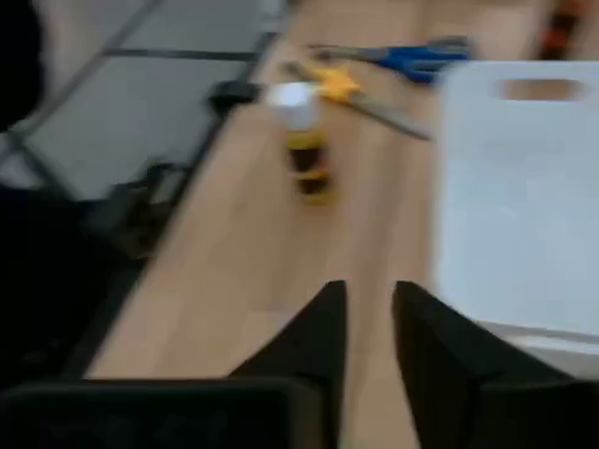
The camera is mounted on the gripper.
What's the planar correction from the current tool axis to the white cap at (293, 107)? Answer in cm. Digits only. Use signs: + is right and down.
-3.3, -3.6
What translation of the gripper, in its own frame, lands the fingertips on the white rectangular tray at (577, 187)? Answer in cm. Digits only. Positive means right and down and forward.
17.6, 2.3, 19.8
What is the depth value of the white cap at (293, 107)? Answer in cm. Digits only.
25.6
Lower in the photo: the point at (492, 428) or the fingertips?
The point at (492, 428)
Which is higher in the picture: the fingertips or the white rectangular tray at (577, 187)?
The white rectangular tray at (577, 187)
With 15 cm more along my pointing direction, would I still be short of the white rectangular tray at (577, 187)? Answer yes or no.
Yes
